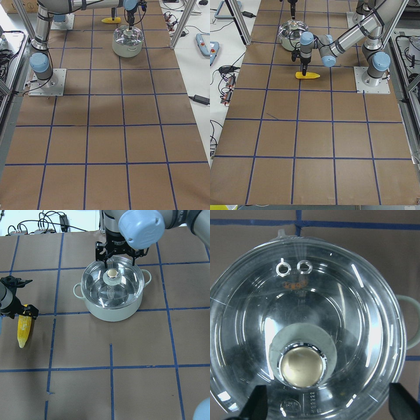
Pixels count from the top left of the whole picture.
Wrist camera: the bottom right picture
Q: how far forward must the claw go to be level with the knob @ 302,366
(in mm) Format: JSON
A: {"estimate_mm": 20}
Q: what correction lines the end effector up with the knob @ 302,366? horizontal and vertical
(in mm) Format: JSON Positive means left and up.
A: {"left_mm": 20, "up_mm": 10}
